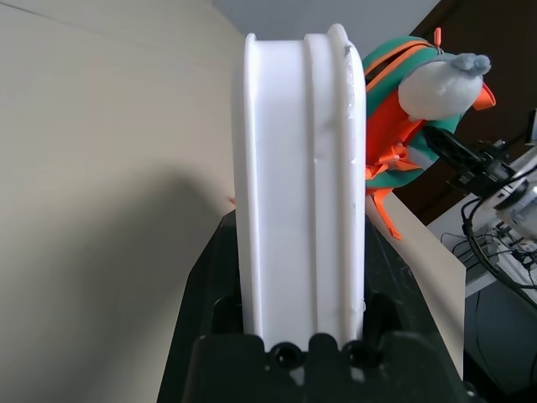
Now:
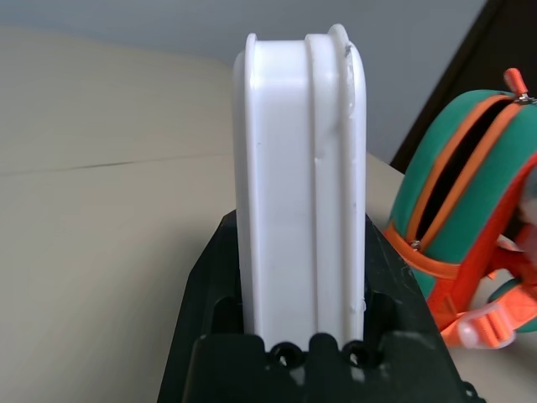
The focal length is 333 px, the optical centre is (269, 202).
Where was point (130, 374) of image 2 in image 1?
[6, 260]
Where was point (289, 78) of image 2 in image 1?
moved
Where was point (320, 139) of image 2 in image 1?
moved
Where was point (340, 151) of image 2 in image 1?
moved
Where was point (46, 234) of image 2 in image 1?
out of view
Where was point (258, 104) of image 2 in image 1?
moved
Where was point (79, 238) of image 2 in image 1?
out of view
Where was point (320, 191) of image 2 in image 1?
moved
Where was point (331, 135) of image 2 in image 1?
moved
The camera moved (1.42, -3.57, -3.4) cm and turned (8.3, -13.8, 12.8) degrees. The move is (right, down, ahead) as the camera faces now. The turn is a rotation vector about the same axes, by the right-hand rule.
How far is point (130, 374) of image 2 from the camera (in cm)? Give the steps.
In image 1: (6, 260)
Lens distortion: small
With the camera's turn undone = (6, 260) rotated by (-8.3, 13.8, -12.8) degrees = (130, 343)
Shift in y = 343 - 374 = -31 px
Pixels from centre = 343 - 202 = 141 px
Depth = (focal length * move down - pixels from centre * move ahead) / shift = (333 * (-3.57) - 141 * (-3.4)) / (-31) = (-1188.81 - (-479.4)) / (-31) = -709.41 / (-31) = 22.9 cm
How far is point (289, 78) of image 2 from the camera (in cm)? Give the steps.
In image 1: it moved, so can't triangulate
Estimated depth ~ 7.8 cm
